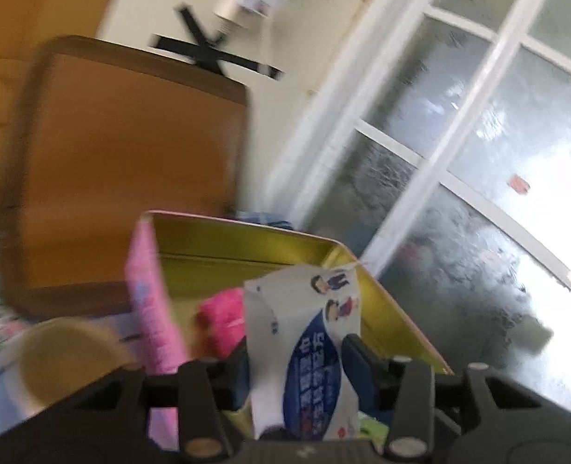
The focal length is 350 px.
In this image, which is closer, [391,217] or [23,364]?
[23,364]

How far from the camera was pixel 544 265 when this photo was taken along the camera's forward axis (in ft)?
1.29

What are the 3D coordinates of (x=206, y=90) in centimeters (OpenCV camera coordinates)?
(-11.5, -20.5, 46.2)

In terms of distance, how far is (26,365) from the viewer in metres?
0.16

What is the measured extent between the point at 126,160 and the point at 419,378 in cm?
42.8

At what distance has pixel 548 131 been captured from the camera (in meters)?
0.39

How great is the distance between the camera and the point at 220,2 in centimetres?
39.3

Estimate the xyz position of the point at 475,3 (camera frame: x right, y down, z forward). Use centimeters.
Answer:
(33.0, -42.5, 45.5)

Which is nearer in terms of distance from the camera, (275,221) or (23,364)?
(23,364)

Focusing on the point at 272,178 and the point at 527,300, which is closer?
the point at 527,300

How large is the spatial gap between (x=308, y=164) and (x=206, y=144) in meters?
0.25

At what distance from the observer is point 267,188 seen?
704 mm

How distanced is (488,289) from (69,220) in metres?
0.59

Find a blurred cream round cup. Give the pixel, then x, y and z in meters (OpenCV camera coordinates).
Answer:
(64, 363), at (-0.146, 0.081, 0.181)

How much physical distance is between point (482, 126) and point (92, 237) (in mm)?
574

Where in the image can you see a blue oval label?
(304, 363)

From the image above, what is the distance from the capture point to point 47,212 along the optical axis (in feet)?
1.14

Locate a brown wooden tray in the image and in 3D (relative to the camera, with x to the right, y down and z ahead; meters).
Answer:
[125, 167], at (-0.207, -0.086, 0.411)

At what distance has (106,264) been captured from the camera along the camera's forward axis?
36.1 centimetres

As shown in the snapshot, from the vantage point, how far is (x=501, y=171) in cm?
43.9
